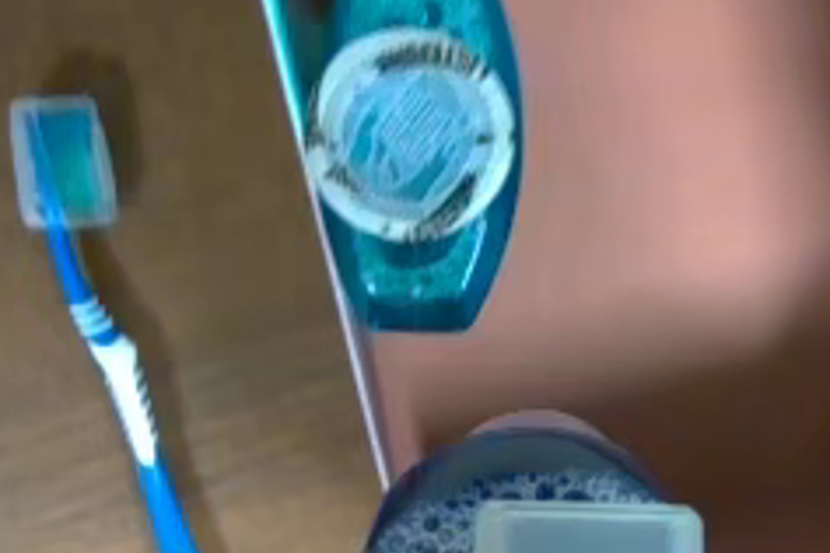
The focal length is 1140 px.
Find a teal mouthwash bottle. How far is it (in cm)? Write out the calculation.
Pixel: (415, 106)
Edge pixels: (306, 133), (520, 133)
Span in the image = 520 - 306 = 214 px
True span: about 3.1 cm
Distance = focal length * true span / span in the image = 1140 * 3.1 / 214 = 16.5 cm
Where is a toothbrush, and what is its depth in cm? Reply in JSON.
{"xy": [57, 155], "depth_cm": 32.1}
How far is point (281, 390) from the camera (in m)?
0.35
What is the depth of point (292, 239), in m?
0.34
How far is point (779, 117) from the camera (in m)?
0.35
